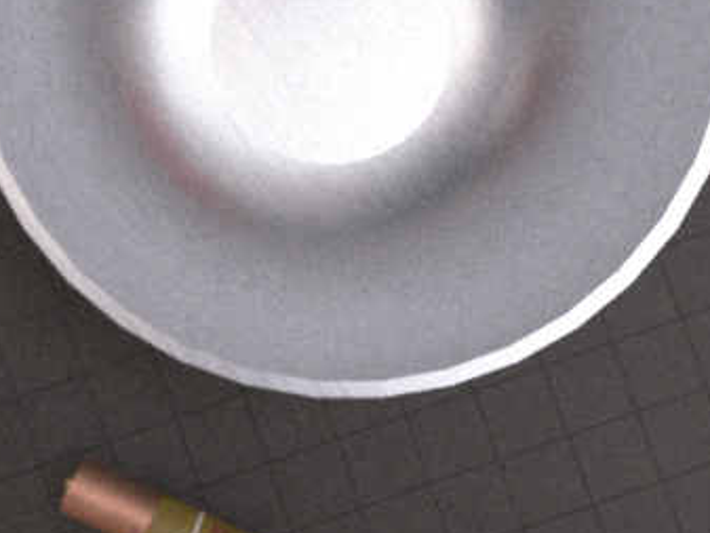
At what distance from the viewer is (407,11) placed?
21.9cm

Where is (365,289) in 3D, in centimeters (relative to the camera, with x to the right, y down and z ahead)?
(0.2, 0.5, 20.7)

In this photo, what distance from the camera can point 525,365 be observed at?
0.234 metres

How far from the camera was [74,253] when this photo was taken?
0.171 meters

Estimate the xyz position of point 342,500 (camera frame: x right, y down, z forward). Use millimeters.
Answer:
(-4, 59, 233)

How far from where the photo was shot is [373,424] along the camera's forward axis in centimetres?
23.2

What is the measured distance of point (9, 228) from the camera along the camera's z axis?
0.218 metres

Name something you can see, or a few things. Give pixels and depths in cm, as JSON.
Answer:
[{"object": "battery", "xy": [163, 527], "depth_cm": 21.5}, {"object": "bowl", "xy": [350, 15], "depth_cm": 21.7}]

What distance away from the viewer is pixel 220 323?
0.614 feet

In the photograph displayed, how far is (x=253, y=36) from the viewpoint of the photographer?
0.707 ft

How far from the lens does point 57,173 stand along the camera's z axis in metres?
0.183
